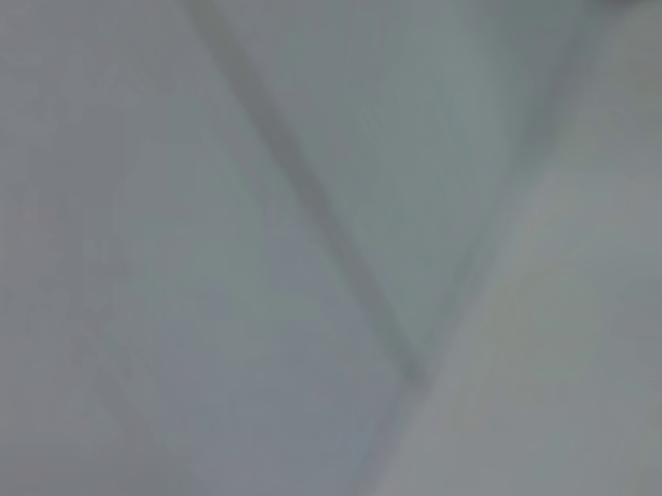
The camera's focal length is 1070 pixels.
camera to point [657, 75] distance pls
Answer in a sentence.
The camera is separated from point [657, 75] by 70.7 cm.
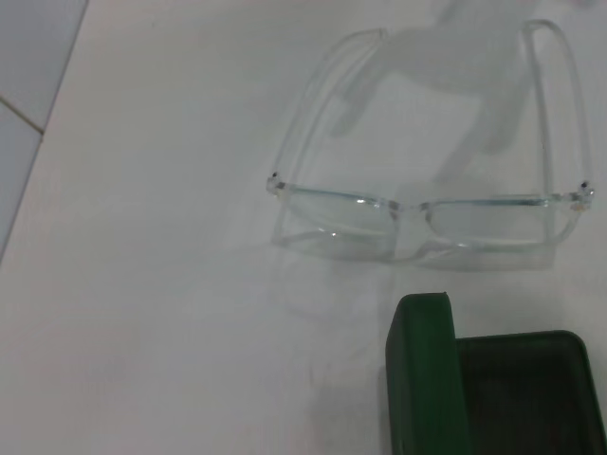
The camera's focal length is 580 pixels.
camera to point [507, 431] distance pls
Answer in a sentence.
The camera is separated from point [507, 431] by 23.4 cm.
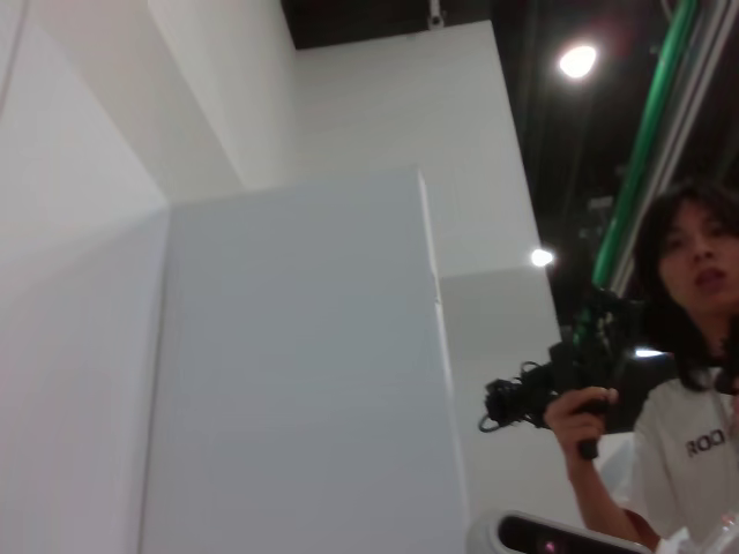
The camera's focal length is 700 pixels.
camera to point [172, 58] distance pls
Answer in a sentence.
The camera is separated from point [172, 58] by 120.6 cm.
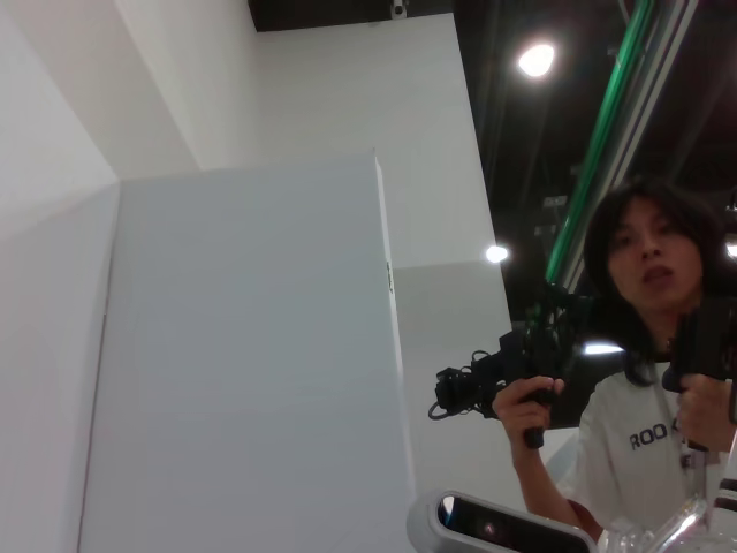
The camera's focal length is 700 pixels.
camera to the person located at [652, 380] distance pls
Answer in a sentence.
The camera is separated from the person located at [652, 380] by 101.4 cm.
